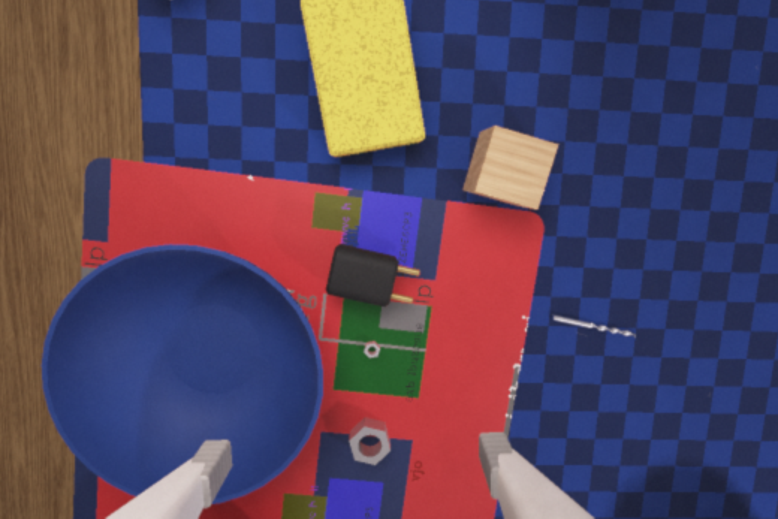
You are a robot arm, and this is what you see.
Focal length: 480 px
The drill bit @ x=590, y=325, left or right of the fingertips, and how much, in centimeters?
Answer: Roughly 14.9 cm right for the drill bit @ x=590, y=325.
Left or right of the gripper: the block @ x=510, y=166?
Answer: I'm going with right.
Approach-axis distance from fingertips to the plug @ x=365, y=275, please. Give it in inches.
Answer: Something like 7.4 in.
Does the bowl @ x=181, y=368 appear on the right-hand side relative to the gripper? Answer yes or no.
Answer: no
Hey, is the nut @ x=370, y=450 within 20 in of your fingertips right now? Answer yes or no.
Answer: yes
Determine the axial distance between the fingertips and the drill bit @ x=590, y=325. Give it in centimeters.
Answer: Close to 21.5 cm.
